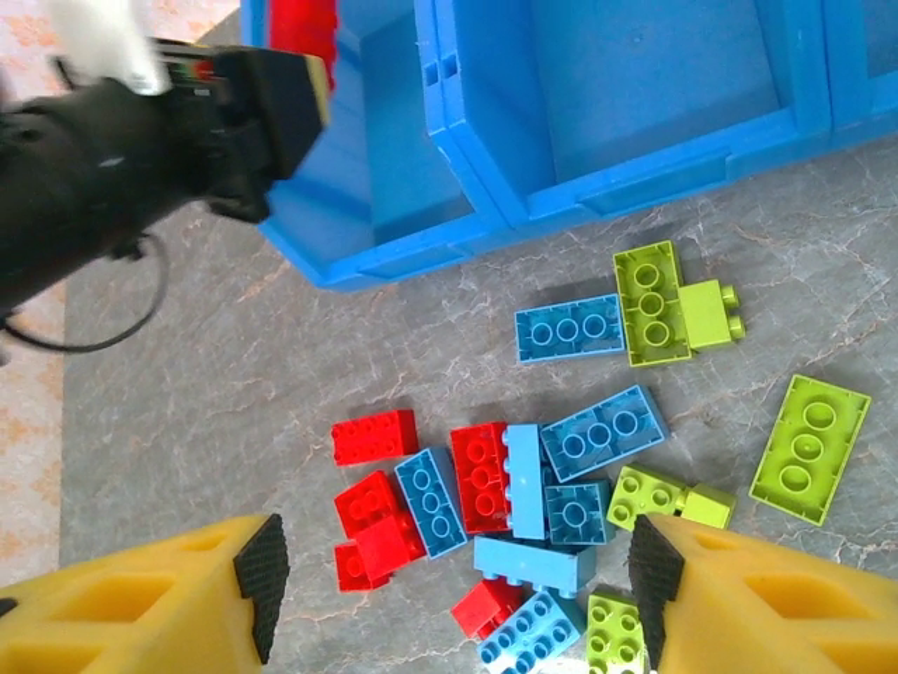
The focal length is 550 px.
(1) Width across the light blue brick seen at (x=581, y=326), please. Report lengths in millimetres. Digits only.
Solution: 31
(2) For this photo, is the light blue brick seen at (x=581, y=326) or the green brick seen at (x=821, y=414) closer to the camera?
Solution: green brick
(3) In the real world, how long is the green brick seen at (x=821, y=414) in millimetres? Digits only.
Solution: 64
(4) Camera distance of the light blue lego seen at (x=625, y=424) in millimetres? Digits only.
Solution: 297
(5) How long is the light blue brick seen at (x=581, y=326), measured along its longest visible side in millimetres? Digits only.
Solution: 61
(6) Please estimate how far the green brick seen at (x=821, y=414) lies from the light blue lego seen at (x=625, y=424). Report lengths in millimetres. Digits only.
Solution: 91
